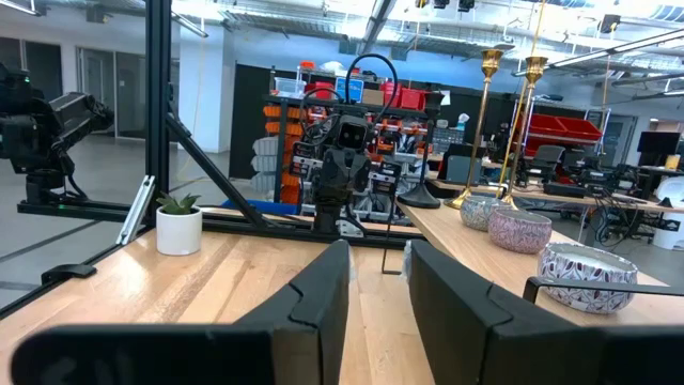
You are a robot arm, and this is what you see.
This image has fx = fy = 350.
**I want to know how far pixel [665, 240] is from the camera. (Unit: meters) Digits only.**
3.51

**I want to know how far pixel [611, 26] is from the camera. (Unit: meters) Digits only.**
3.89

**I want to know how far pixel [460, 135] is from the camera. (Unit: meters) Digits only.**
3.91

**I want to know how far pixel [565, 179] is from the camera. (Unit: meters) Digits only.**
2.83

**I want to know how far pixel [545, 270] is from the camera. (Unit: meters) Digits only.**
0.26

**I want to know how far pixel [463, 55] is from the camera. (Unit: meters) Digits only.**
4.58

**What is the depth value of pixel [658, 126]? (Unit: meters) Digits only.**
4.58

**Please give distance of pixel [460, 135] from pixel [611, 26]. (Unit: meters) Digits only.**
2.12

